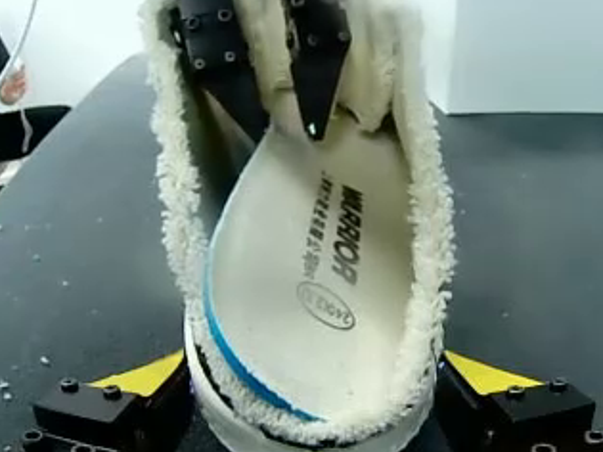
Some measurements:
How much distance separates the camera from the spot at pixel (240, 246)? Around 107 mm
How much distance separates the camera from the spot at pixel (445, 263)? Around 98 mm
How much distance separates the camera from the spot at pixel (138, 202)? Around 235 mm
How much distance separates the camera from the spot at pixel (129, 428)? Around 75 mm
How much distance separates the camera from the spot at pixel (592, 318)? Around 145 mm
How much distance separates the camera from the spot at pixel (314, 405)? Around 84 mm
